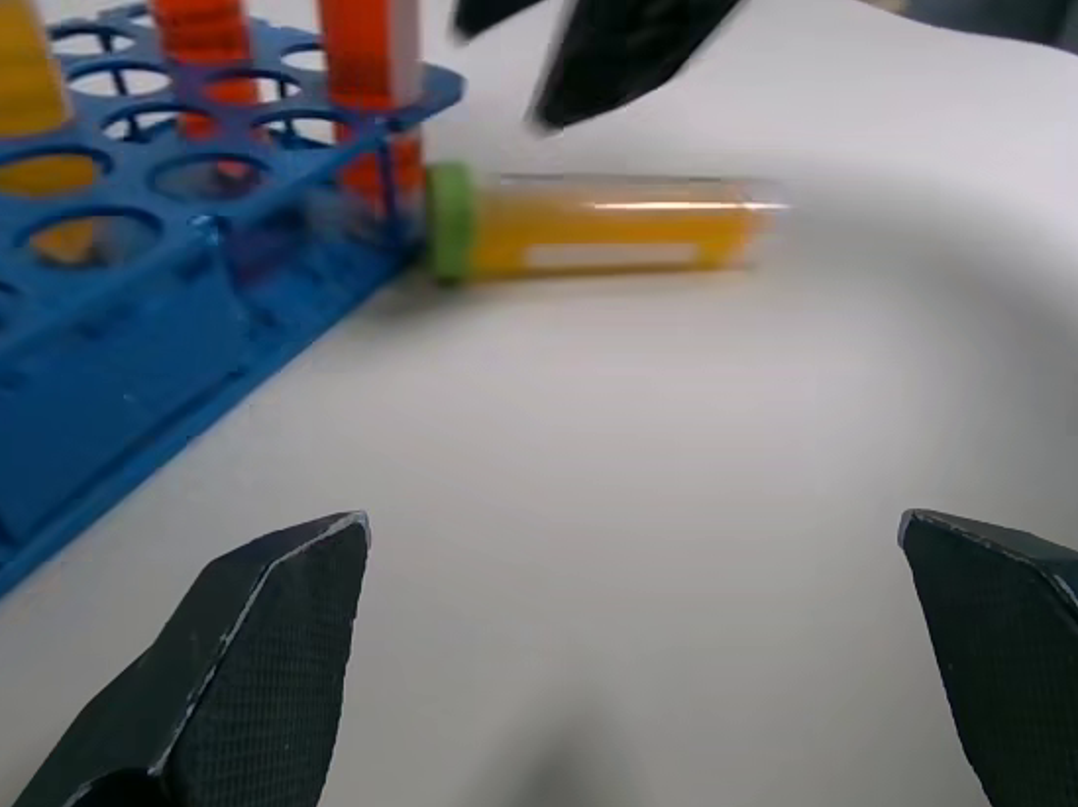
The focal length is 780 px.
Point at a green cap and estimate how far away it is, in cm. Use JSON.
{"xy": [448, 187], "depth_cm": 22.2}
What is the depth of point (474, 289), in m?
0.242
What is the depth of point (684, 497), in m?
0.185
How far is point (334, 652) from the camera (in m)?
0.088
